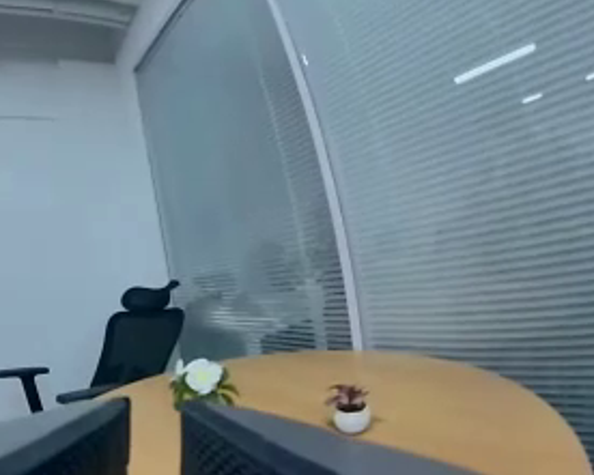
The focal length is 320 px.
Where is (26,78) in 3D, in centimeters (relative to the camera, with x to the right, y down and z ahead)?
(-157.3, -105.2, 141.8)

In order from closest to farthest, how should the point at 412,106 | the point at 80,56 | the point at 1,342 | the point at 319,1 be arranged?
the point at 412,106 < the point at 319,1 < the point at 1,342 < the point at 80,56

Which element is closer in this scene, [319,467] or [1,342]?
[319,467]

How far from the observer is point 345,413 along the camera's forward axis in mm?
536

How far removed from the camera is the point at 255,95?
120.1 cm

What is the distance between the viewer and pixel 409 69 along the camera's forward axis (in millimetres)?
855

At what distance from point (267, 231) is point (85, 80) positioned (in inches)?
65.61

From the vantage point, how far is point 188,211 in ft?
5.081

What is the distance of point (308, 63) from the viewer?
103.5 centimetres

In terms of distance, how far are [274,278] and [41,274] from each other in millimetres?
1207

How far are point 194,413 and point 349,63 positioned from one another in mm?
1048

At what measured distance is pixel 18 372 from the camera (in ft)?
3.070

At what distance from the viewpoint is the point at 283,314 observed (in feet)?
4.015

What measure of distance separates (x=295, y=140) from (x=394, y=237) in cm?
44.9

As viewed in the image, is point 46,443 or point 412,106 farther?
point 412,106

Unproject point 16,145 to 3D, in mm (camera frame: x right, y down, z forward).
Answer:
(-1516, -559, 1319)

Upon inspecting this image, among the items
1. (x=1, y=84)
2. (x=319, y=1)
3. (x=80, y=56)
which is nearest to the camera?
(x=319, y=1)

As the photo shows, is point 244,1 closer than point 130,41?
Yes

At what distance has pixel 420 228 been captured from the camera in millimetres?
900

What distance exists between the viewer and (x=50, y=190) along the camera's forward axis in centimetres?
142.2

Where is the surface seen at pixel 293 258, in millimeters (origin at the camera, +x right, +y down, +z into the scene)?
(-10, 75, 1176)

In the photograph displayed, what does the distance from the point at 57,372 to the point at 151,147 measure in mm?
1388

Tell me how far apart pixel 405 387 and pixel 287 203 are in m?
0.696
